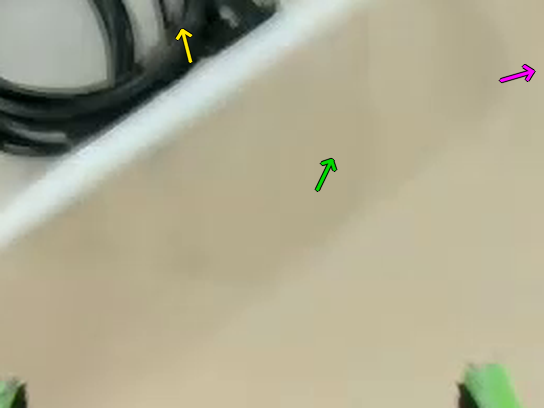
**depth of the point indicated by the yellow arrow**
334 mm

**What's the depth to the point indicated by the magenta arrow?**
418 mm

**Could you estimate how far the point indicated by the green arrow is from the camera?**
399 mm

